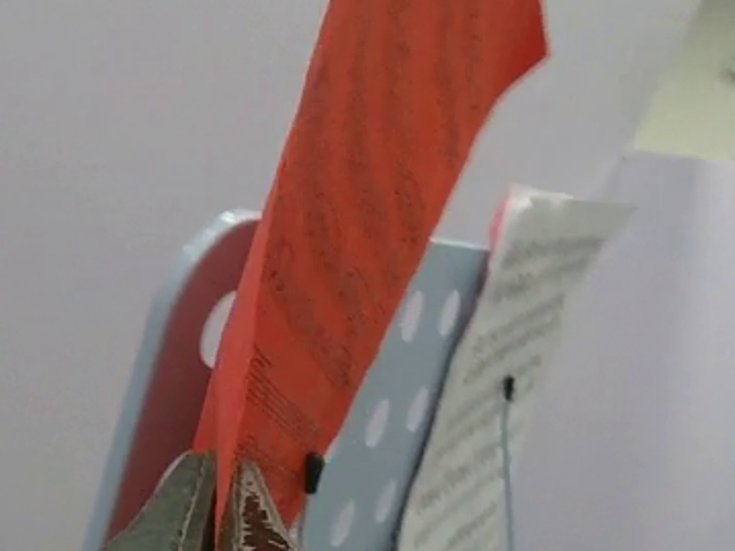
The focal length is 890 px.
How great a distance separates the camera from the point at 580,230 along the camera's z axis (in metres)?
0.55

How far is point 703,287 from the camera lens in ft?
3.18

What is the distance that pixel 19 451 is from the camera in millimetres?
564

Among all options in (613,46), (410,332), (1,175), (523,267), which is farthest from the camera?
(613,46)

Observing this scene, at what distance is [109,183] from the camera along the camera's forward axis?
1.873 ft

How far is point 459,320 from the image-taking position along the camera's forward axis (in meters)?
0.40

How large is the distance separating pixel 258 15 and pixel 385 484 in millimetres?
385

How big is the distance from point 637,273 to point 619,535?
11.33 inches

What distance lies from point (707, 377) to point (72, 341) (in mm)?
657

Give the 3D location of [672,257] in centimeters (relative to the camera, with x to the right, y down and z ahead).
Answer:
(32.7, -1.8, 100.4)

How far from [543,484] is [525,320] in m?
0.57

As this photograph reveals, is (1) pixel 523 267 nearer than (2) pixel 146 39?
Yes

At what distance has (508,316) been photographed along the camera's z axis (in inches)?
18.43

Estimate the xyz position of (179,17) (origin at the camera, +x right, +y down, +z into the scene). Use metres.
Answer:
(-0.126, -0.170, 0.583)

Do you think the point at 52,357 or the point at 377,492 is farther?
the point at 52,357

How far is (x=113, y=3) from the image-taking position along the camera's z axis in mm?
550

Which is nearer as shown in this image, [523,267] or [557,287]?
[523,267]

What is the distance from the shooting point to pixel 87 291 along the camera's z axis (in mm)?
575

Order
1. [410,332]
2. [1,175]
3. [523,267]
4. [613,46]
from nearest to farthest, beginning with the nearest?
[410,332]
[523,267]
[1,175]
[613,46]

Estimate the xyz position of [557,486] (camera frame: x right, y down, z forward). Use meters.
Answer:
(0.212, 0.240, 1.017)

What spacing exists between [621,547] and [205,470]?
0.91 meters

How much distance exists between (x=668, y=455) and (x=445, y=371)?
0.63 m

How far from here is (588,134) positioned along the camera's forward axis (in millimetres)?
933
